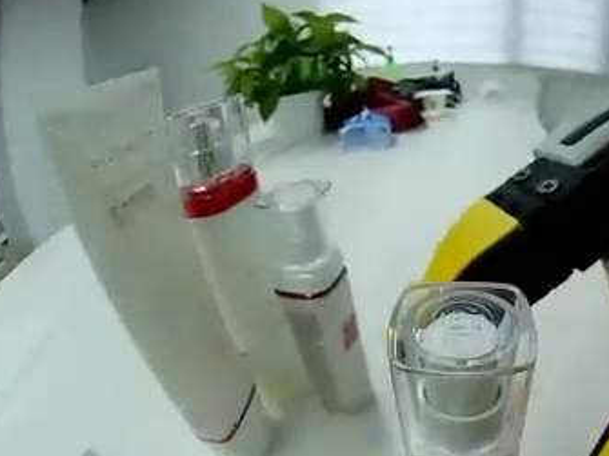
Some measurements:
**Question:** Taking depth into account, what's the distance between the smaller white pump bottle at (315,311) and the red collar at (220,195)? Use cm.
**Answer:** That's roughly 6.6 cm.

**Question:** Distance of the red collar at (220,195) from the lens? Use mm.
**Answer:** Maybe 169 mm.

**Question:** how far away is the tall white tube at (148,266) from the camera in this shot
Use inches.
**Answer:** Maybe 5.3 in.

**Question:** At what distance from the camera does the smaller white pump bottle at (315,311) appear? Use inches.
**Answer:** Depth: 6.3 in.

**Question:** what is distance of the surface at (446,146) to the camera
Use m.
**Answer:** About 0.701 m from the camera.

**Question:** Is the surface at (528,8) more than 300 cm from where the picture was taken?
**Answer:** No

